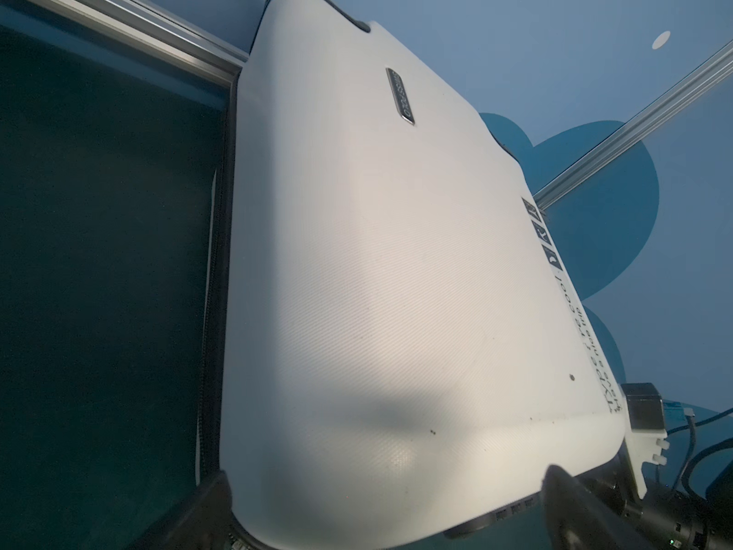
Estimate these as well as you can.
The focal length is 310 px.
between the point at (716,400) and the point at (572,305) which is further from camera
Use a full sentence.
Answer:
Between the point at (716,400) and the point at (572,305), the object deeper in the scene is the point at (716,400).
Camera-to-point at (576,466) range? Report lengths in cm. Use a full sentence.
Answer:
The point at (576,466) sits 16.4 centimeters from the camera.
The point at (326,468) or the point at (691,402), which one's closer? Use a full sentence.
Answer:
From the camera's viewpoint, the closer of the point at (691,402) and the point at (326,468) is the point at (326,468).
